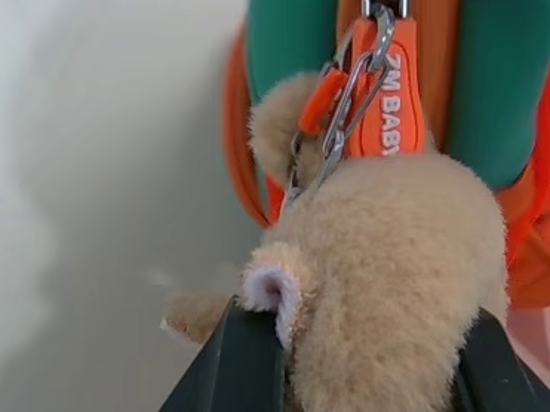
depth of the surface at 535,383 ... 65 mm
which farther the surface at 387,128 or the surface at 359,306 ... the surface at 387,128
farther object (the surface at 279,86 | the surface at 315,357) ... the surface at 279,86
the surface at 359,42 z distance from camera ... 106 mm
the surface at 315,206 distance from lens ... 80 mm
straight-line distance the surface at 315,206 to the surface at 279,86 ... 46 mm
